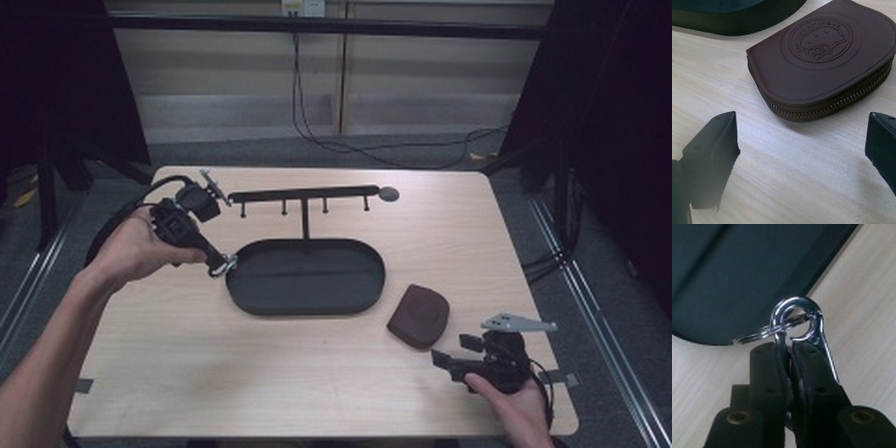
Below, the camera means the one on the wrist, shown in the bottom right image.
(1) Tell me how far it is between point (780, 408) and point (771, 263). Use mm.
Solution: roughly 208mm
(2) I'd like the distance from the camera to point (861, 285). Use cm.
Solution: roughly 28.4cm
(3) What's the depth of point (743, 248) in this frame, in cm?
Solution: roughly 26.6cm
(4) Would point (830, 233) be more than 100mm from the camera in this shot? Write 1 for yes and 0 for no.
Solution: 1
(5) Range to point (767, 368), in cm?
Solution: roughly 9.4cm
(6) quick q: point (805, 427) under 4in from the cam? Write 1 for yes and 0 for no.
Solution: 1
